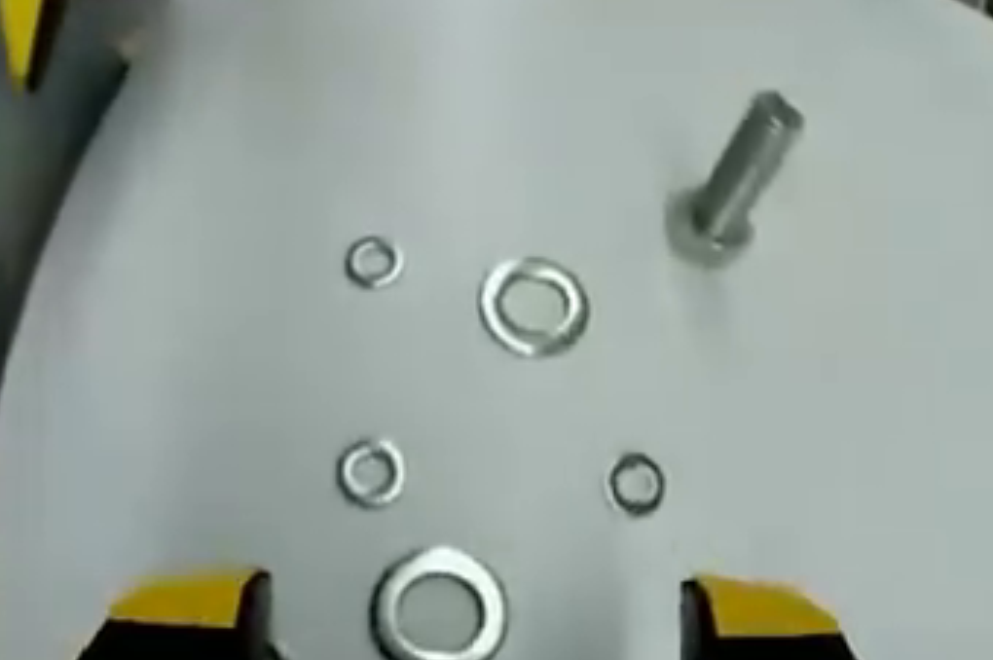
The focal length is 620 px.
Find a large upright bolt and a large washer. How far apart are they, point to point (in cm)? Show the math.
Large upright bolt: at (734, 176), depth ≈ 18.1 cm
Large washer: at (535, 305), depth ≈ 19.7 cm
Difference across the image ≈ 7.6 cm
Depth difference = 19.7 - 18.1 = 1.6 cm
Straight-line distance = √(difference across the image² + depth difference²) = √(7.6² + 1.6²) = 7.8 cm
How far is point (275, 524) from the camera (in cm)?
15.6
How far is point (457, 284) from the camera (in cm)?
19.9
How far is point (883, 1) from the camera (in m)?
0.378
